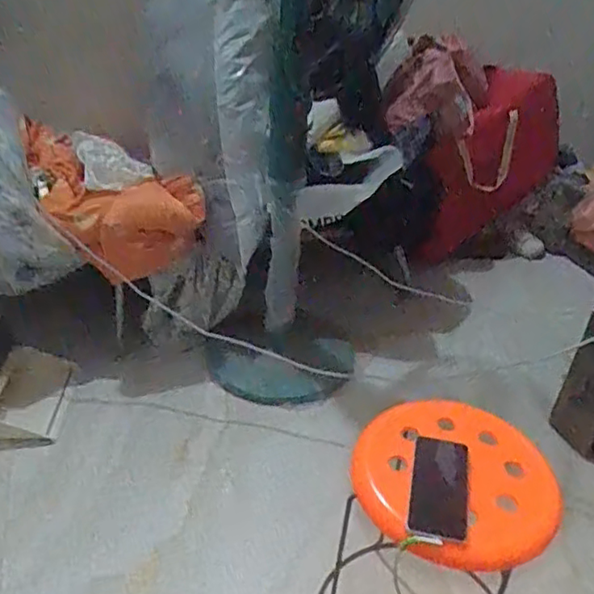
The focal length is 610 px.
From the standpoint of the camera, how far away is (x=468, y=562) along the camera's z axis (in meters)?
0.751

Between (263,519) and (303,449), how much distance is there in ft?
0.637

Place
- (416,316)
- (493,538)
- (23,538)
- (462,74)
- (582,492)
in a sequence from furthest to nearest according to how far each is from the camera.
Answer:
(462,74), (416,316), (582,492), (23,538), (493,538)

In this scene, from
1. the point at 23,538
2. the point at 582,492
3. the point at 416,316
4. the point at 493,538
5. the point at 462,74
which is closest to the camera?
the point at 493,538

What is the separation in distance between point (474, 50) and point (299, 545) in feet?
5.430

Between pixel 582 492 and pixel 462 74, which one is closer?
pixel 582 492

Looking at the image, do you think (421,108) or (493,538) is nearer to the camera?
(493,538)

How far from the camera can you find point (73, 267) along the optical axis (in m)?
1.474

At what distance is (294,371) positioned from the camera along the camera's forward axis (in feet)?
4.836

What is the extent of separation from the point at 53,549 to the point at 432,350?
3.629ft

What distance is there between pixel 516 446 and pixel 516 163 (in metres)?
1.533

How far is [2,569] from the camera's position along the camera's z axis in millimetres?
1206

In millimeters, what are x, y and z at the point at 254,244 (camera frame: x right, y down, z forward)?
(-113, -141, 1617)

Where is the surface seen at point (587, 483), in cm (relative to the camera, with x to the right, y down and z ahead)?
(66.8, 43.0, 140.1)

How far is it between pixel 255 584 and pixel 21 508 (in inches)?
21.47

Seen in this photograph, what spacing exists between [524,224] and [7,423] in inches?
73.27

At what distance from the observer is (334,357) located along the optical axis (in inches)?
56.17

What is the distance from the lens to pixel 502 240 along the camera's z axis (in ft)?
7.647

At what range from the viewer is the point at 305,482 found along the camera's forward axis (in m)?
1.380

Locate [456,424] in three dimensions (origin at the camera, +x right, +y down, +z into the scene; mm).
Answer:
(234, 188, 895)

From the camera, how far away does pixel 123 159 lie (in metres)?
1.460

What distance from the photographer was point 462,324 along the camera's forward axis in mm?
1788

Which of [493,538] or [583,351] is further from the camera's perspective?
[583,351]
